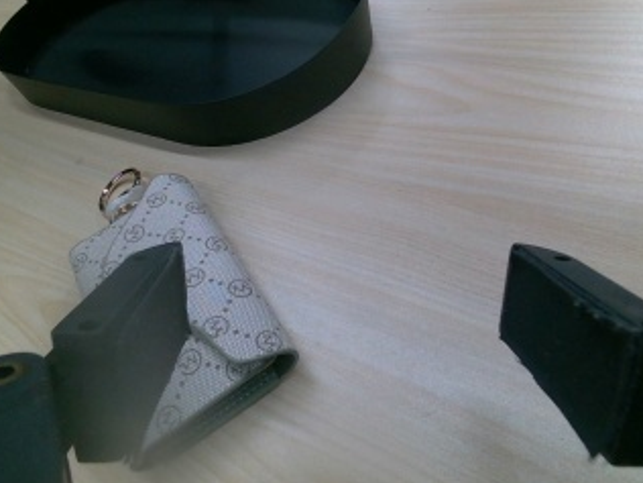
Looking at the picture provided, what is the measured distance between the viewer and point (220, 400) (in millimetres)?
143

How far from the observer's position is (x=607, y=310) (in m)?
0.070

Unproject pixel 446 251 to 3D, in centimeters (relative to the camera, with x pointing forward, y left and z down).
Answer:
(17.3, -4.8, 0.4)

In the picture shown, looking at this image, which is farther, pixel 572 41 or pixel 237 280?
pixel 572 41

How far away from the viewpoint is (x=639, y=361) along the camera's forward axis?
0.211 ft

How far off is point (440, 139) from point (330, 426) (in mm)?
134

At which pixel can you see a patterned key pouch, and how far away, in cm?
(200, 288), 15.5 cm

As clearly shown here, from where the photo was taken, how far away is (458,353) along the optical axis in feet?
0.496

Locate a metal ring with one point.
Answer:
[114,186]

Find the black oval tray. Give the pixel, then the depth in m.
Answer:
(210, 113), 0.218 m

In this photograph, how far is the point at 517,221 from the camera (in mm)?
174

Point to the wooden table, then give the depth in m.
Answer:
(503, 127), 0.201 m

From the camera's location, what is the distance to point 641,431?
0.068 meters

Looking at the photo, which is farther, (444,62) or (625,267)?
(444,62)

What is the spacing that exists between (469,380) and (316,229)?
0.280ft

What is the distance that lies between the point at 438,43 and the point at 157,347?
229 mm

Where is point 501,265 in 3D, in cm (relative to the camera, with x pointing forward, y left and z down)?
(16.5, -6.6, 0.9)

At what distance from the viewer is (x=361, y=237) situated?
0.609 feet

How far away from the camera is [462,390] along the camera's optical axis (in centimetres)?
14.5

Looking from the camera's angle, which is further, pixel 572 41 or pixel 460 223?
pixel 572 41

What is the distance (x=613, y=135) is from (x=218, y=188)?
0.176 metres
